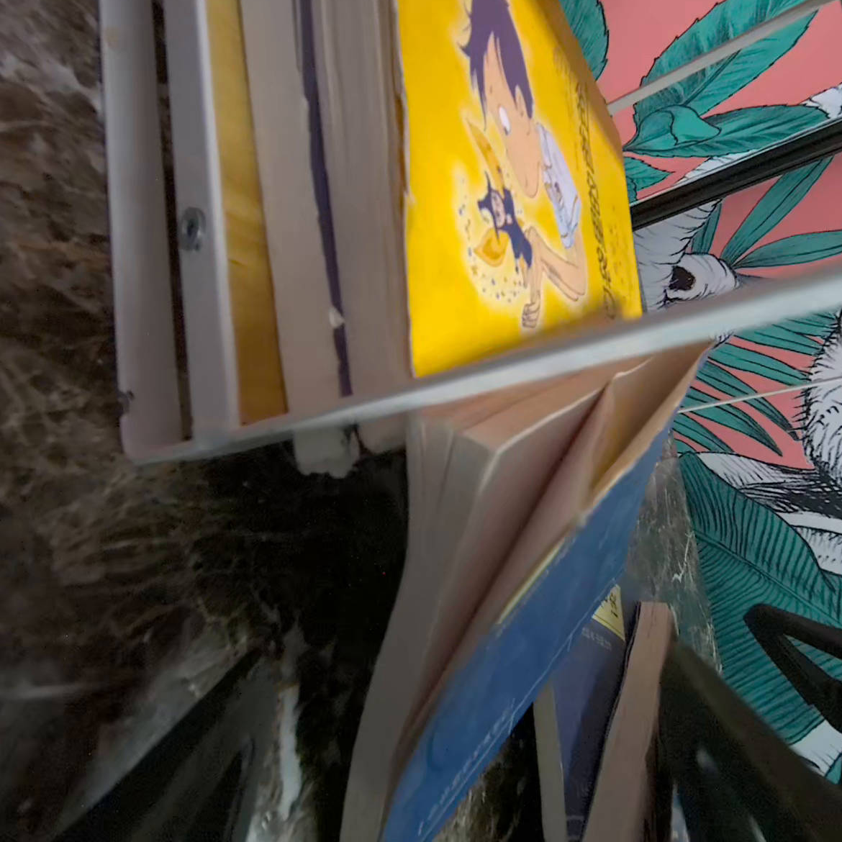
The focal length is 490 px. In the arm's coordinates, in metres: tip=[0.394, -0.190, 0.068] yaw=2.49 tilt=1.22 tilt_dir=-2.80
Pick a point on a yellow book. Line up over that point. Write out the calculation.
Yellow book: at (518, 214)
Spot straight below the gripper: (277, 670)
Gap right in the picture ~ 0.001 m
Gap up in the picture ~ 0.103 m
Picture right, in the arm's axes = (cos(yaw), sin(yaw)) = (cos(2.49), sin(2.49)) = (-0.795, 0.606)
Picture up, in the arm's axes = (-sin(yaw), cos(yaw)) = (-0.606, -0.795)
Move = gap right * picture right + gap up * picture up = 0.001 * (-0.795, 0.606) + 0.103 * (-0.606, -0.795) = (-0.063, -0.081) m
Goal = tip + move = (0.394, -0.190) + (-0.063, -0.081) = (0.331, -0.271) m
Distance to move = sqrt((-0.063)**2 + (-0.081)**2) = 0.103 m
Already lined up (within 0.02 m)? 0.103 >= 0.02, so no
